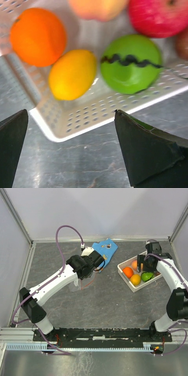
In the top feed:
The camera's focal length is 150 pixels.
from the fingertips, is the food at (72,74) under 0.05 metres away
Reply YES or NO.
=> NO
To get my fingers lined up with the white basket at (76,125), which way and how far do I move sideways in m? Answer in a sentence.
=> To line the gripper up with the white basket at (76,125), it needs to move 0.008 metres to the right.
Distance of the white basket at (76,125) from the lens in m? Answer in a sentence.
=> Looking through the camera, the white basket at (76,125) is about 0.233 metres away.
